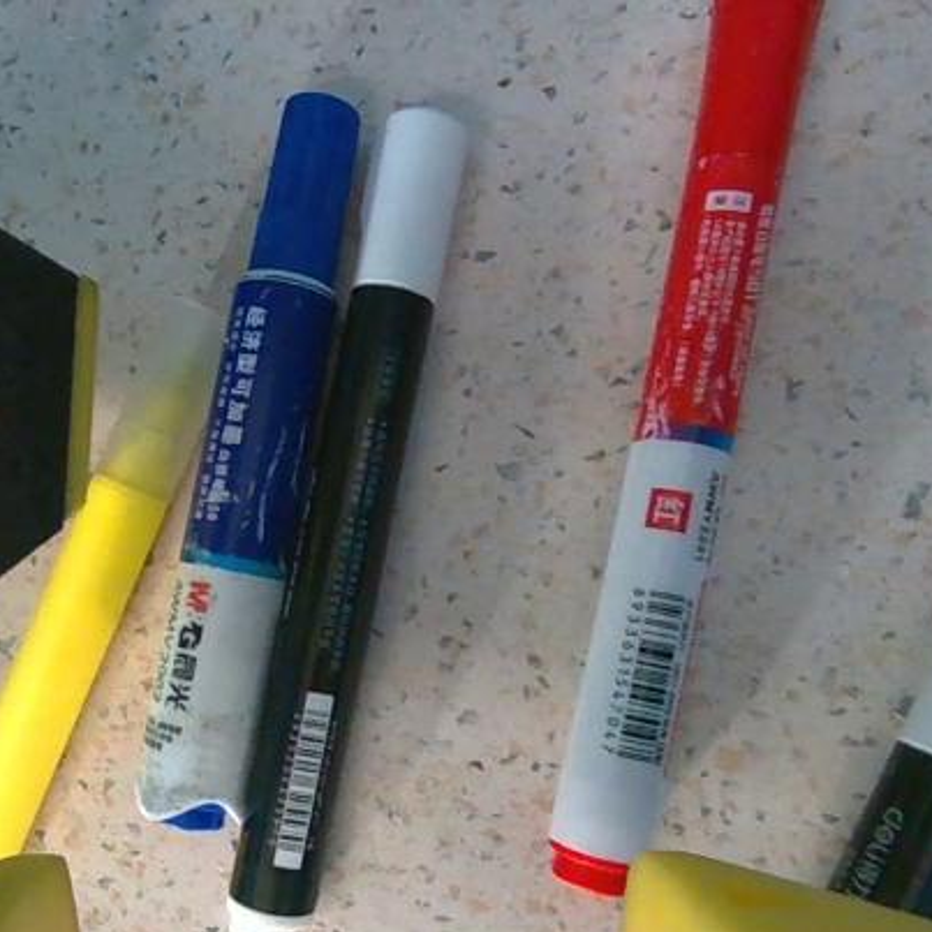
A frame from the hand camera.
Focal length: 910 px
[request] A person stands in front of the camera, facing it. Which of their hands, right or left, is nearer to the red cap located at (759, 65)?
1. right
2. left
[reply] 2
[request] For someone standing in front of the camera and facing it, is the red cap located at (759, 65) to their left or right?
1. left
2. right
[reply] 1
